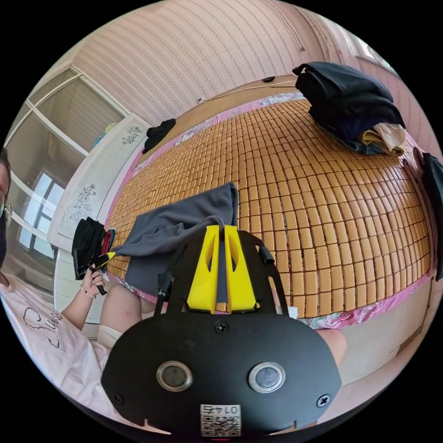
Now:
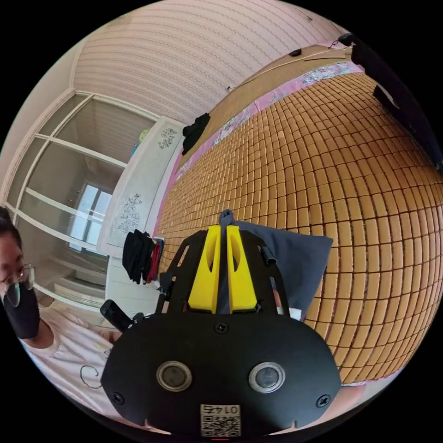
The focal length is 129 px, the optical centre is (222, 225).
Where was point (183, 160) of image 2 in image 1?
[143, 158]
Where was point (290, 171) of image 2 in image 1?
[229, 162]
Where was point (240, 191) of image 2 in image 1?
[191, 178]
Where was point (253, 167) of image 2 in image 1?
[203, 161]
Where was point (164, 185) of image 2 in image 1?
[120, 180]
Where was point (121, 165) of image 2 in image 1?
[83, 153]
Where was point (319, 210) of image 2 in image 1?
[245, 181]
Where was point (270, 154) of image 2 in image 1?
[218, 152]
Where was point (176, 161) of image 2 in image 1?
[135, 158]
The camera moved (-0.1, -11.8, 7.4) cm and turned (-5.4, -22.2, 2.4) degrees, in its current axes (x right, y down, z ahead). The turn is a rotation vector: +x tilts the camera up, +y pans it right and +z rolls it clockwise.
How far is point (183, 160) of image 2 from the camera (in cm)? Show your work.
In image 1: (143, 158)
Lens distortion: too large to triangulate
Estimated depth: about 117.6 cm
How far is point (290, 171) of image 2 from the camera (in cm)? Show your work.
In image 1: (229, 162)
Lens distortion: too large to triangulate
Estimated depth: about 25.9 cm
